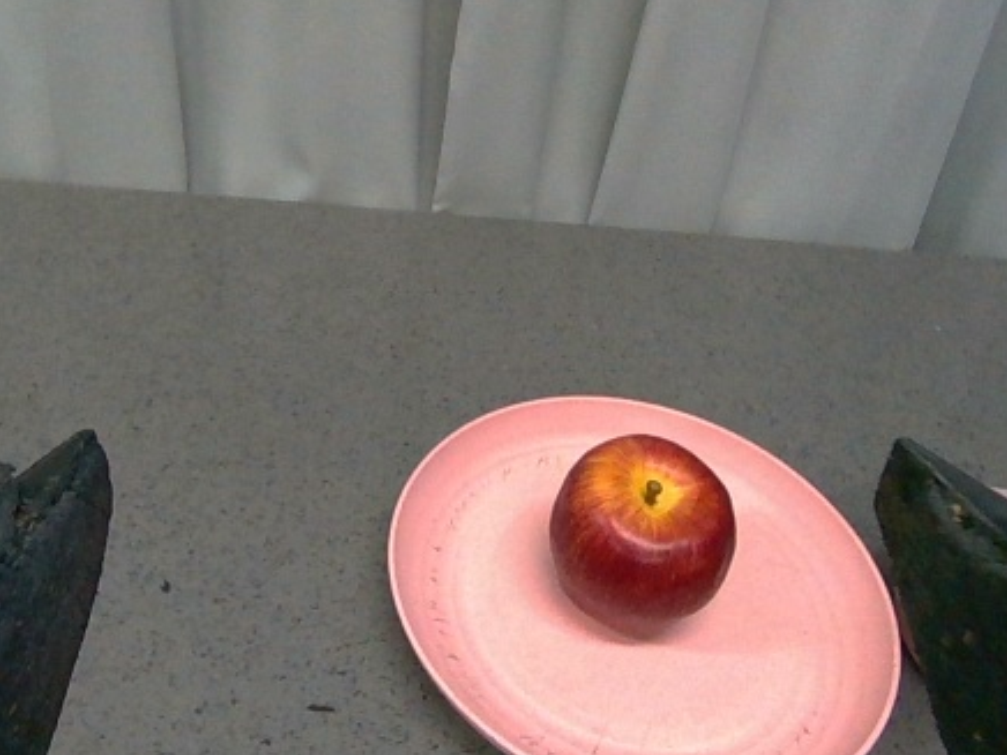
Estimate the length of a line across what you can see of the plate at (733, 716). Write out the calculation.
Actual span ≈ 22.1 cm
Edges: (405, 488), (884, 728)
Span in the image = √((884 − 405)² + (728 − 488)²) = 536 px
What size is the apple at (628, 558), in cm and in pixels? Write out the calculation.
Actual span ≈ 8.3 cm
Edges: (598, 619), (684, 448)
Span in the image = √((684 − 598)² + (619 − 448)²) = 191 px
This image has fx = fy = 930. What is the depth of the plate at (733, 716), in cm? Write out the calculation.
Depth = focal length × actual span / span in the image = 930 × 22.1 / 536 = 38.3 cm
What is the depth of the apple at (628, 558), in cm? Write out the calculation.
Depth = focal length × actual span / span in the image = 930 × 8.3 / 191 = 40.4 cm
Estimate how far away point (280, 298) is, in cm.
63.3
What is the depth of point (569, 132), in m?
0.716
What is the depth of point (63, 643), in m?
0.088
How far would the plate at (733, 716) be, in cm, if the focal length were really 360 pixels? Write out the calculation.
Depth = focal length × actual span / span in the image = 360 × 22.1 / 536 = 14.8 cm
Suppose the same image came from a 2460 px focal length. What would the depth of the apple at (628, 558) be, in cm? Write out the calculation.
Depth = focal length × actual span / span in the image = 2460 × 8.3 / 191 = 106.9 cm
